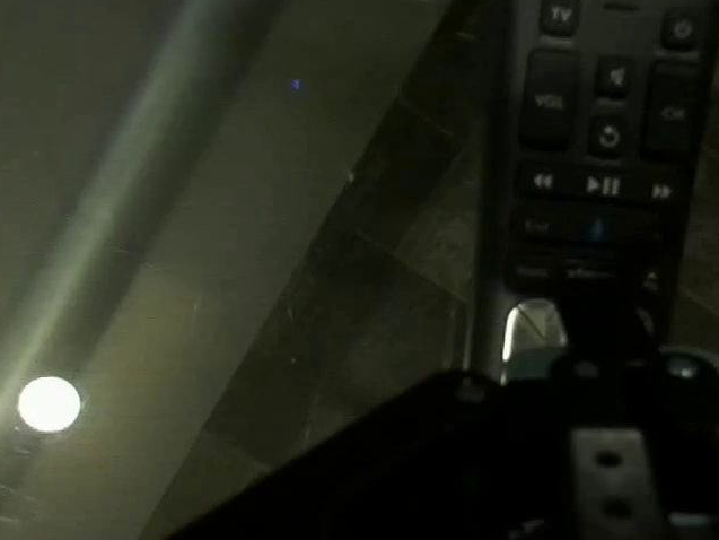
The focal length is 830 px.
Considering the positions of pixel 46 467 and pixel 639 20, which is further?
pixel 46 467

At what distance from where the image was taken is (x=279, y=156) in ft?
0.711

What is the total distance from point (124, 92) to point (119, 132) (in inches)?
0.41

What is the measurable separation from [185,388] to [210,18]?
3.86 inches

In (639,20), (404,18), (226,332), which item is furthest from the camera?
(226,332)

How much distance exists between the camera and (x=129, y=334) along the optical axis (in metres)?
0.229

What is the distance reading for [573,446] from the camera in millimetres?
99

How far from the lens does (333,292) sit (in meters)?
0.225

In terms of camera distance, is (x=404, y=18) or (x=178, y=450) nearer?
(x=404, y=18)

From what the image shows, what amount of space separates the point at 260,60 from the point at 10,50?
5.8 cm

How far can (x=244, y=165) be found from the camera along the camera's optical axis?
0.713 feet

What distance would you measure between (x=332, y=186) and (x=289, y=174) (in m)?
0.012

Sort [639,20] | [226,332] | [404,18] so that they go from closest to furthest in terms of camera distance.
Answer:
[639,20]
[404,18]
[226,332]

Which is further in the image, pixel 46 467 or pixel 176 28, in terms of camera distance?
pixel 46 467

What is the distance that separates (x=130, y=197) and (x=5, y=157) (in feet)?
0.099

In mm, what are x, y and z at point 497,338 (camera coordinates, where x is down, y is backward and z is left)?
(13, -162, -27)

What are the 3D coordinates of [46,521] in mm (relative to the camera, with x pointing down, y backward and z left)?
(69, -242, 86)

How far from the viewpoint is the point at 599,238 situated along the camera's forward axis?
154 mm

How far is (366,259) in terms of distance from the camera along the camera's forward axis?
222 mm

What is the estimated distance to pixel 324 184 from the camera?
218 mm

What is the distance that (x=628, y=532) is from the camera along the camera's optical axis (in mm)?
84

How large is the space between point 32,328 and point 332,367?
7.8 centimetres

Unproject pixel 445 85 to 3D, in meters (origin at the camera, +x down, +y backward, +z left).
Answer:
(-0.048, -0.211, -0.022)
